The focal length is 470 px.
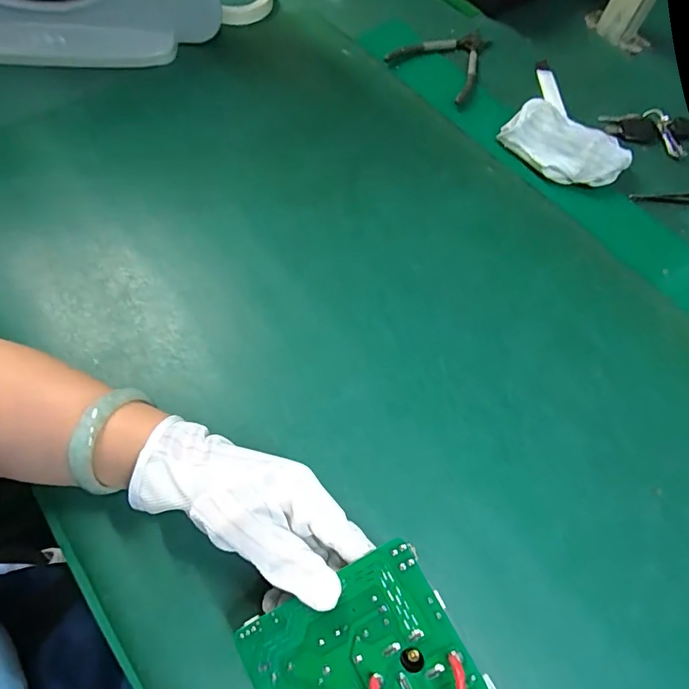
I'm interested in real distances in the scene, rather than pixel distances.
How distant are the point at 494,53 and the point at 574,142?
0.194m

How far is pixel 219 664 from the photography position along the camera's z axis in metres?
0.297

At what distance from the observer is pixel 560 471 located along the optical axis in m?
0.377

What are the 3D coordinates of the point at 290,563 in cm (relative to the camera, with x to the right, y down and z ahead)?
(-2.9, 11.8, 25.3)

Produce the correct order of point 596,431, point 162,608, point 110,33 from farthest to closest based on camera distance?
point 110,33 → point 596,431 → point 162,608

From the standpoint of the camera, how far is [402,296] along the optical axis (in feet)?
1.464

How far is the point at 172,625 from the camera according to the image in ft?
0.998

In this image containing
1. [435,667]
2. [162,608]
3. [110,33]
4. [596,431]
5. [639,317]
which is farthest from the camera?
[110,33]

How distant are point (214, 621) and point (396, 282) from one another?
0.312 meters

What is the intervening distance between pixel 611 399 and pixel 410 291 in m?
0.197

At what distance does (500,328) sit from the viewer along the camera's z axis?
43.5cm

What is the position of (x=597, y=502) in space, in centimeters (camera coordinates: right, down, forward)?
(19.8, 12.4, 36.5)

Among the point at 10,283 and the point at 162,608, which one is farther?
the point at 10,283

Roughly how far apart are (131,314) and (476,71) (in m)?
0.490

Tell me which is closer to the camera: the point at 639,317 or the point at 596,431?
the point at 596,431

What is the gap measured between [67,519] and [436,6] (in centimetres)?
70.2

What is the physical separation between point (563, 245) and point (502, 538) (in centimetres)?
29.3

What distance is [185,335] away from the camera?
39.3cm

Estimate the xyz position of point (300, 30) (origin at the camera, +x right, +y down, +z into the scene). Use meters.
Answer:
(-0.055, -0.395, 0.587)

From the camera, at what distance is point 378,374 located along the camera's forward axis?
0.407 metres

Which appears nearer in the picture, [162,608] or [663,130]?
[162,608]

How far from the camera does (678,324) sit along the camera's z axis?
432 millimetres

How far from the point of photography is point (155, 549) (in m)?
0.320
